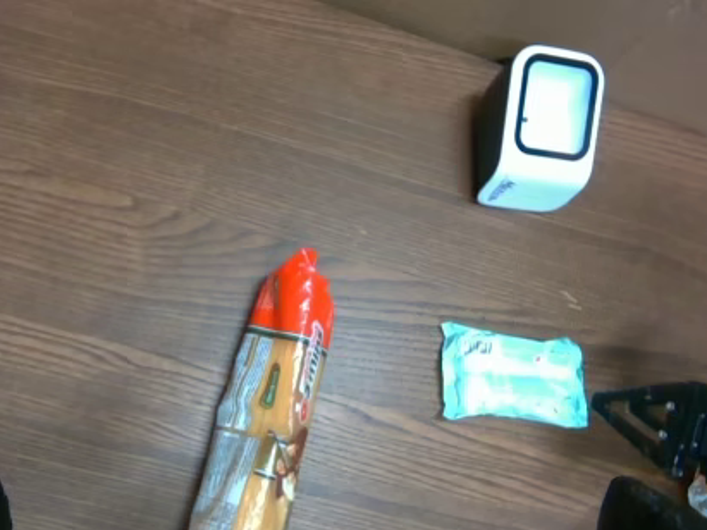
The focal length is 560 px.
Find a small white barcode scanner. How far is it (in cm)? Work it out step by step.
Position in the image: (539, 112)
Edges: (525, 209), (547, 47)
Span in the image = sqrt((547 - 525)**2 + (209 - 47)**2) = 163 px
Actual span ~ 13.8 cm
Depth = focal length * actual span / span in the image = 560 * 13.8 / 163 = 47.4 cm
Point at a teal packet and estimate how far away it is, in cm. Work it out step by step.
Position in the image: (511, 377)
Edges: (443, 370), (582, 380)
Span in the image = sqrt((582 - 443)**2 + (380 - 370)**2) = 139 px
Actual span ~ 12.5 cm
Depth = focal length * actual span / span in the image = 560 * 12.5 / 139 = 50.4 cm
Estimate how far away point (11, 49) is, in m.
0.47
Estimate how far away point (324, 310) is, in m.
0.42
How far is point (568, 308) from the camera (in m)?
0.53
